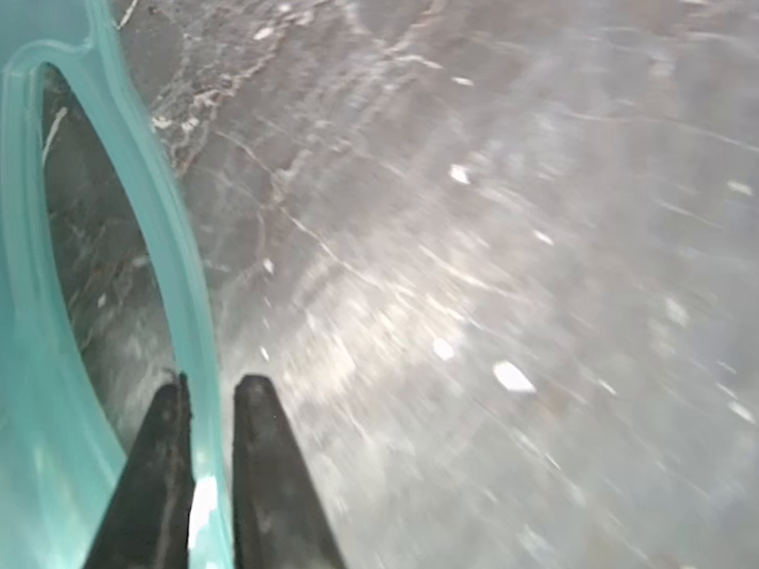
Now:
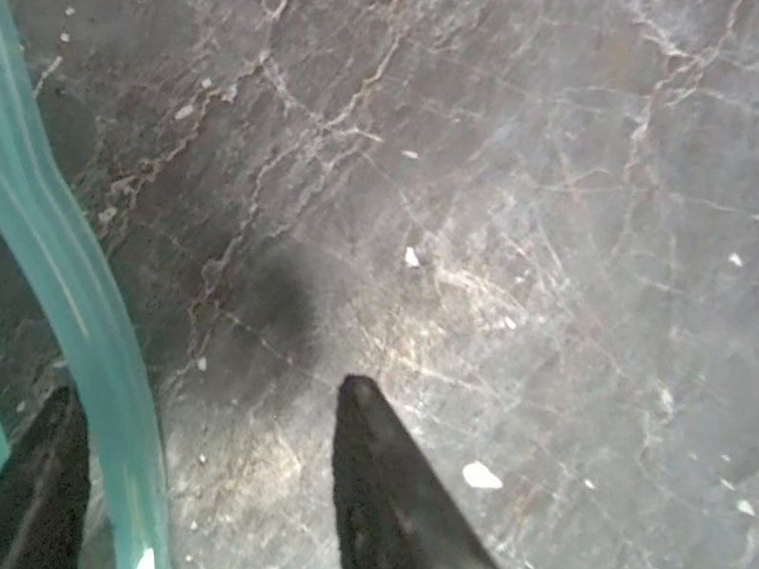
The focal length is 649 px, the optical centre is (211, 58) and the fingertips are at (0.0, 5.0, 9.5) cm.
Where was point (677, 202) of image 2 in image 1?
[691, 134]
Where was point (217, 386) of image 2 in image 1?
[281, 286]
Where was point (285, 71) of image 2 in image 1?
[354, 1]
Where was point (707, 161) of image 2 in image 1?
[718, 98]
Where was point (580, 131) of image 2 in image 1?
[610, 67]
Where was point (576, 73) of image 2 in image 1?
[608, 15]
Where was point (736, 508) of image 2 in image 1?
[736, 413]
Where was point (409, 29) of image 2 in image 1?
out of view
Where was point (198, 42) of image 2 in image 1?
out of view
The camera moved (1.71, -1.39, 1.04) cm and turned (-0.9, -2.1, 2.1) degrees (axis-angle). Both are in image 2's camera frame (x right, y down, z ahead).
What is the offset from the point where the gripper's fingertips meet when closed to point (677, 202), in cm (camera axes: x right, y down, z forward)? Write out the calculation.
In image 1: (691, 134)
Lens distortion: small
Without the rotation = (691, 134) rotated by (0.9, 2.1, -2.1) degrees = (730, 107)
Disparity in y = 107 - 202 = -95 px
Pixels from centre = 107 - 58 = 49 px
Depth = (focal length · move down - pixels from centre · move ahead) / disparity = (649 · (-1.39) - 49 · 1.04) / (-95) = (-902.11 - 50.96) / (-95) = -953.07 / (-95) = 10.0 cm
Right of the camera = (x - centre x) · depth / focal length = (677 - 211) · 10.0 / 649 = 7.2 cm
Down from the camera = (y - centre y) · depth / focal length = (202 - 58) · 10.0 / 649 = 2.2 cm
Offset = (right, down, depth) - fingertips = (7.2, 2.2, 10.0) - (0.0, 5.0, 9.5) = (7.2, -2.8, 0.5) cm
Would the fingertips close on that exact spot? no
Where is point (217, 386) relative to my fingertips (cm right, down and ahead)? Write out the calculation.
In image 1: (281, 286)
Lens distortion: small
Without the rotation = (281, 286) rotated by (0.9, 2.1, -2.1) degrees = (313, 273)
Disparity in y = 273 - 386 = -113 px
Pixels from centre = 273 - 58 = 215 px
Depth = (focal length · move down - pixels from centre · move ahead) / disparity = (649 · (-1.39) - 215 · 1.04) / (-113) = (-902.11 - 223.6) / (-113) = -1125.71 / (-113) = 10.0 cm
Right of the camera ≈ 0.1 cm
Down from the camera ≈ 4.7 cm
Offset = (right, down, depth) - fingertips = (0.1, 4.7, 10.0) - (0.0, 5.0, 9.5) = (0.1, -0.3, 0.5) cm
Would the fingertips close on that exact spot? maybe
